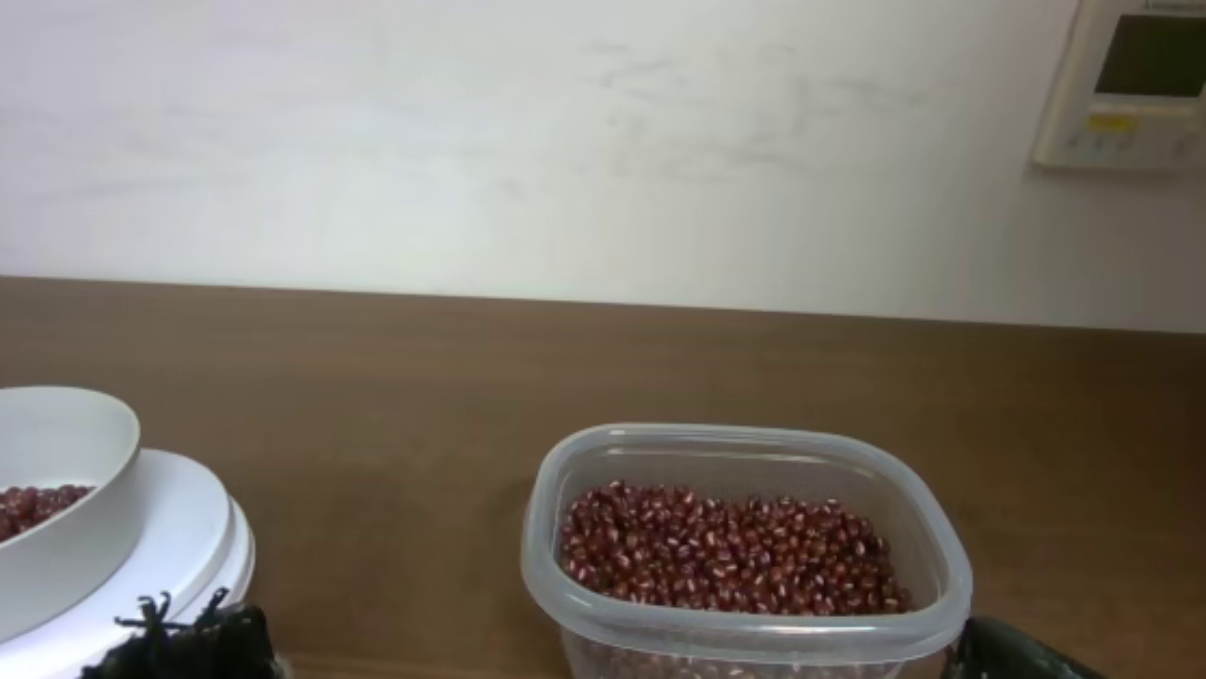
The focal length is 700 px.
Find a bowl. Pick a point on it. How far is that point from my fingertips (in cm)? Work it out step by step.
Where the fingertips would meet: pixel (617, 646), depth ≈ 9.5 cm
Bowl: pixel (707, 667), depth ≈ 23.8 cm
Ahead = object depth - fingertip depth = 23.8 - 9.5 = 14.3 cm
Right of the fingertips ≈ 3.1 cm
Down from the fingertips ≈ 6.0 cm
Distance = sqrt(ahead^2 + right^2 + down^2) = sqrt(14.3^2 + 3.1^2 + 6.0^2) = 15.8 cm
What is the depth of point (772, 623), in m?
0.22
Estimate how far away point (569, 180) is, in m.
0.57
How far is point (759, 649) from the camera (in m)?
0.22
